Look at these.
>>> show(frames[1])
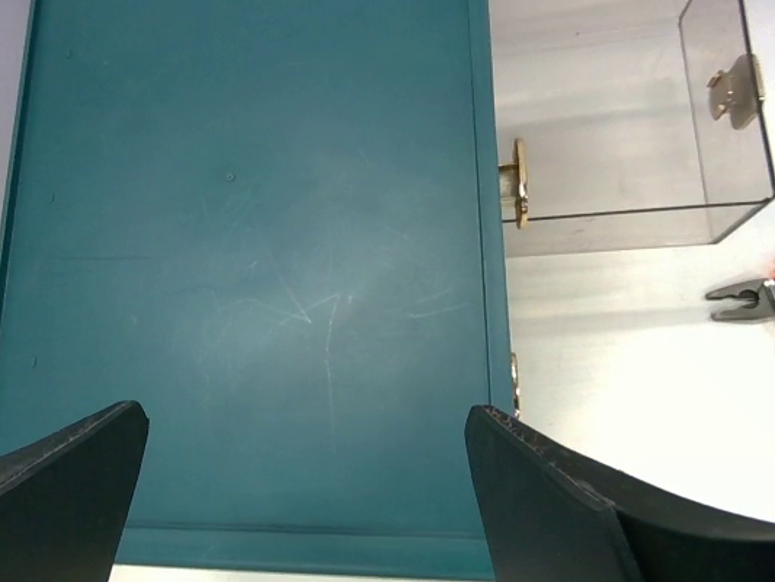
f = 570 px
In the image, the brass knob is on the right.
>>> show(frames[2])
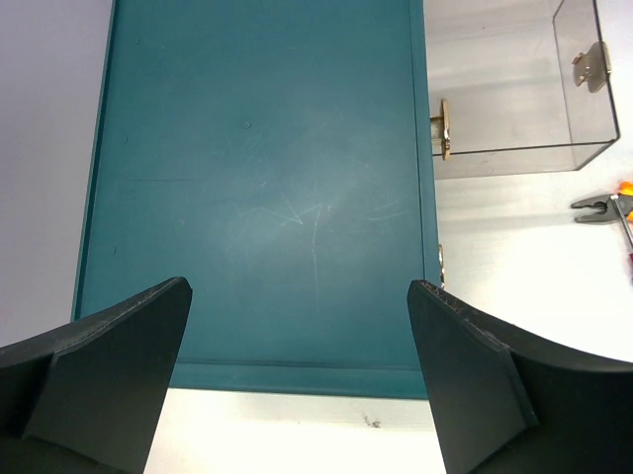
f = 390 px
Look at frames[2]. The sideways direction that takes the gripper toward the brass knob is right.
